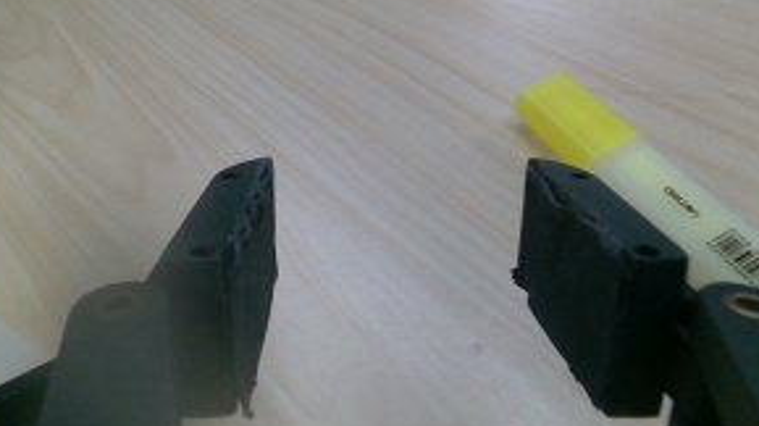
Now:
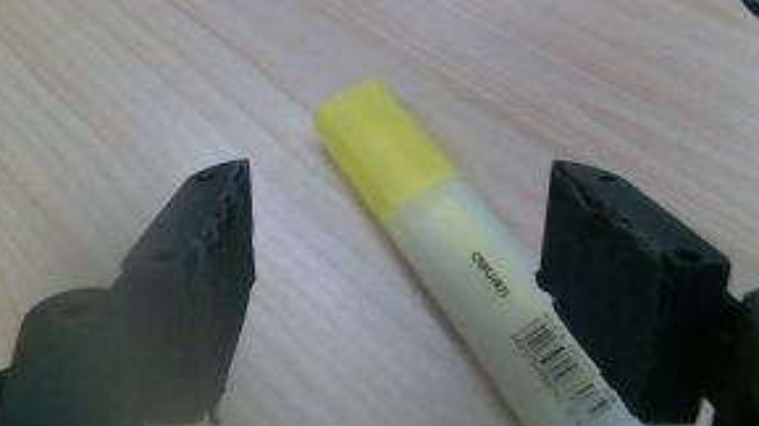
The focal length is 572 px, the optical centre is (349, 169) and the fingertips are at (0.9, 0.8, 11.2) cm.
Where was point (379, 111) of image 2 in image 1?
[571, 94]
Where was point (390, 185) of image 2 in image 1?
[588, 144]
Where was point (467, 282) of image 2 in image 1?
[662, 208]
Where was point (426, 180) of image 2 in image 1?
[617, 139]
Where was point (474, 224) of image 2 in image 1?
[661, 168]
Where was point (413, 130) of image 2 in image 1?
[600, 106]
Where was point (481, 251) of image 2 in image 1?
[671, 185]
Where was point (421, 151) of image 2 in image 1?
[609, 119]
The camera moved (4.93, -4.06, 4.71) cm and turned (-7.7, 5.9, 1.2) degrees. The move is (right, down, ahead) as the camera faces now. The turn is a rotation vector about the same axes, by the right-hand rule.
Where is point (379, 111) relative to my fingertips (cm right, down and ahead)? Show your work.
Match in image 1: (571, 94)
Lens distortion: small
With the camera's turn undone = (571, 94) rotated by (7.7, -5.9, -1.2) degrees = (508, 14)
Disparity in x = 508 − 379 = 129 px
Pixels from centre = 508 − 349 = 159 px
Depth = (focal length × move right − pixels from centre × move ahead) ÷ disparity = (572 × 4.93 − 159 × 4.71) ÷ 129 = (2819.96 − 748.89) ÷ 129 = 2071.07 ÷ 129 = 16.1 cm
Right of the camera = (x − centre x) × depth ÷ focal length = (379 − 349) × 16.1 ÷ 572 = 0.8 cm
Down from the camera = (y − centre y) × depth ÷ focal length = (111 − 169) × 16.1 ÷ 572 = -1.6 cm
Offset = (right, down, depth) − fingertips = (0.8, -1.6, 16.1) − (0.9, 0.8, 11.2) = (-0.1, -2.4, 4.9) cm
If I closed now, would that point be between the fingertips? no
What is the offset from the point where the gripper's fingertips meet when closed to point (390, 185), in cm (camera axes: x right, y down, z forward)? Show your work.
Match in image 1: (588, 144)
Lens distortion: small
With the camera's turn undone = (588, 144) rotated by (7.7, -5.9, -1.2) degrees = (523, 64)
Disparity in x = 523 − 390 = 133 px
Pixels from centre = 523 − 349 = 174 px
Depth = (focal length × move right − pixels from centre × move ahead) ÷ disparity = (572 × 4.93 − 174 × 4.71) ÷ 133 = (2819.96 − 819.54) ÷ 133 = 2000.42 ÷ 133 = 15.0 cm
Right of the camera = (x − centre x) × depth ÷ focal length = (390 − 349) × 15.0 ÷ 572 = 1.1 cm
Down from the camera = (y − centre y) × depth ÷ focal length = (185 − 169) × 15.0 ÷ 572 = 0.4 cm
Offset = (right, down, depth) − fingertips = (1.1, 0.4, 15.0) − (0.9, 0.8, 11.2) = (0.2, -0.4, 3.8) cm
If I closed now, would that point be between the fingertips? no
